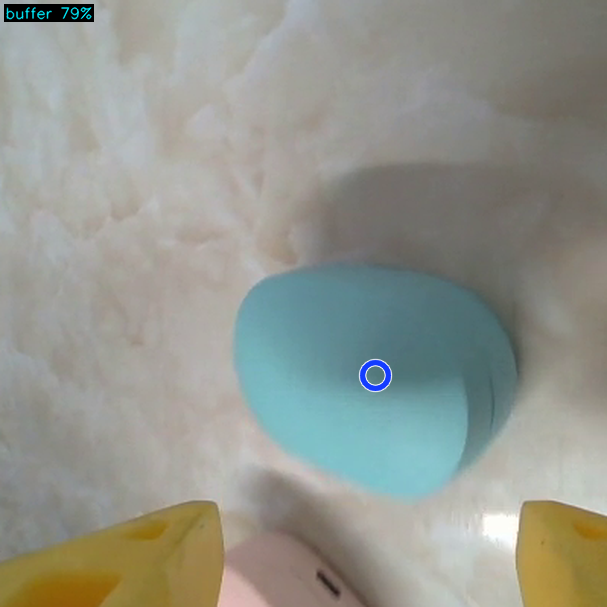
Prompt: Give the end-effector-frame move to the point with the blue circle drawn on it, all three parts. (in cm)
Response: About 0.1 cm to the right, 1.4 cm up and 2.3 cm forward.

